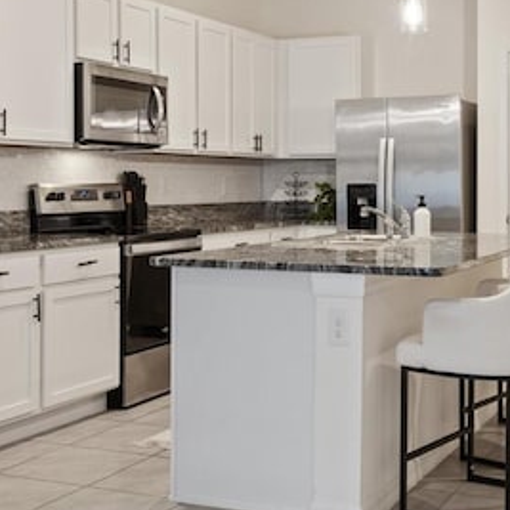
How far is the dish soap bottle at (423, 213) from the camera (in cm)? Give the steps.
Opposite edges: (421, 194), (421, 238)
Real size ≈ 20.7 cm
Size in pixels = 238 - 194 = 44 px
Focal length ≈ 900 px
Distance = focal length * real size / size in pixels = 900 * 20.7 / 44 = 423.4 cm
